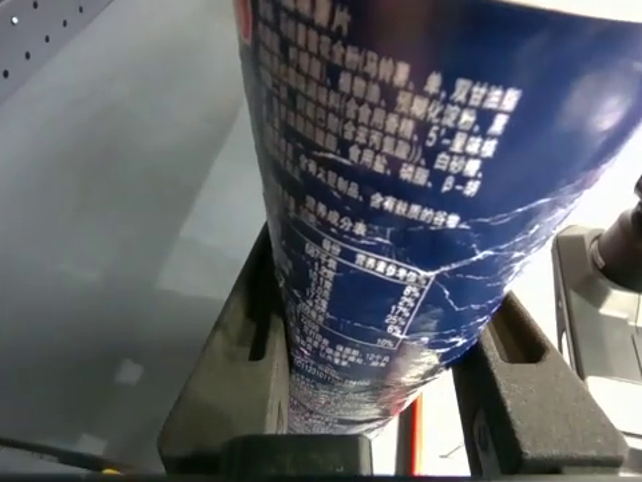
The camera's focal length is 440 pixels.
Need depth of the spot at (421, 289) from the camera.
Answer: About 67 mm.
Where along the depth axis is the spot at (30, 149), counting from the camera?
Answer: About 282 mm.
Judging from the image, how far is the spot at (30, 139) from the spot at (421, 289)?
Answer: About 307 mm.
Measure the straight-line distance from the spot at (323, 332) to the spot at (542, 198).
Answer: About 45 mm.
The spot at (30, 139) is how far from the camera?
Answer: About 287 mm.
